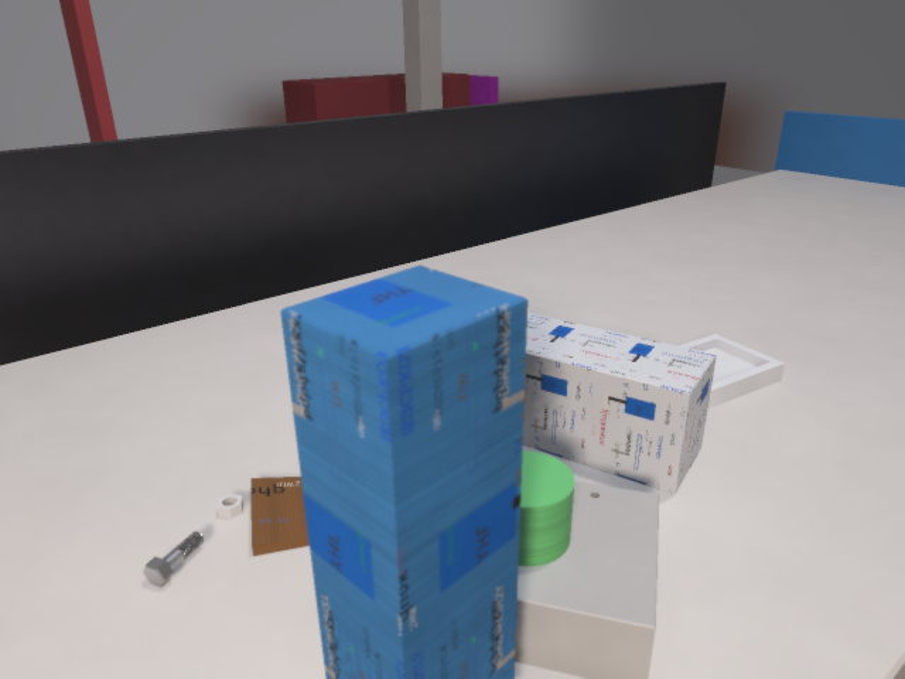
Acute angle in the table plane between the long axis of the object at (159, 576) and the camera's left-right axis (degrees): 66
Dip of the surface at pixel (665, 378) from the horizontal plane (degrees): 1
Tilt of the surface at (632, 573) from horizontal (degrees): 0
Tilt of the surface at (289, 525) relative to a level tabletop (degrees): 9
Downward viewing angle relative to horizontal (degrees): 24
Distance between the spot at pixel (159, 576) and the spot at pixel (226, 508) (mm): 56
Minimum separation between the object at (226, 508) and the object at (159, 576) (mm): 23
